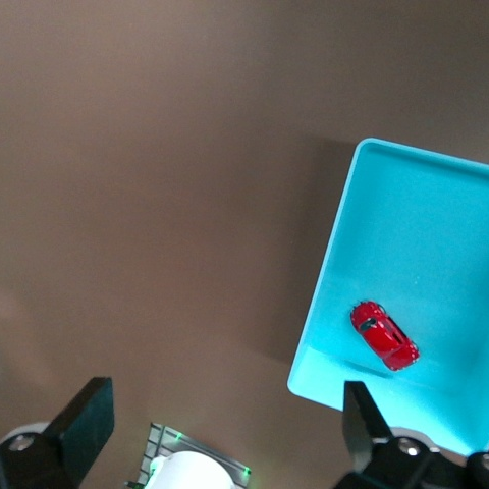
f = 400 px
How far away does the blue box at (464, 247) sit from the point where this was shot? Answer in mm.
Close to 473 mm.

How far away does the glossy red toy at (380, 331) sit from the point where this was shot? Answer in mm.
Close to 487 mm.

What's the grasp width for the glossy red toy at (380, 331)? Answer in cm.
It's about 4.1 cm across.

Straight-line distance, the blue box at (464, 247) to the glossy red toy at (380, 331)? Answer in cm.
That's roughly 14.3 cm.

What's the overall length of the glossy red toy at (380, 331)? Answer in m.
Best guess, 0.096 m.

